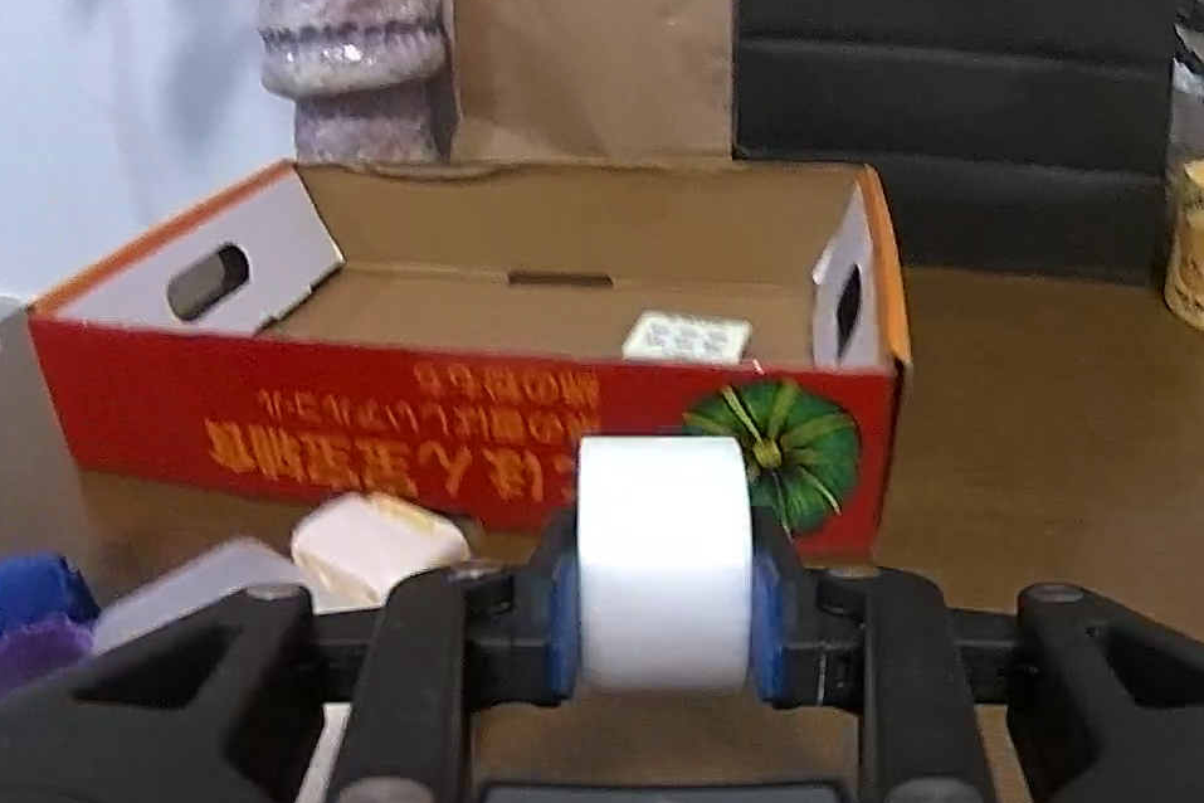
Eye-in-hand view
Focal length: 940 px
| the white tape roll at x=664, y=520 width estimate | 22 mm |
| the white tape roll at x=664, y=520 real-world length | 35 mm |
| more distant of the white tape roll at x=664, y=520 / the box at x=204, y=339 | the box |
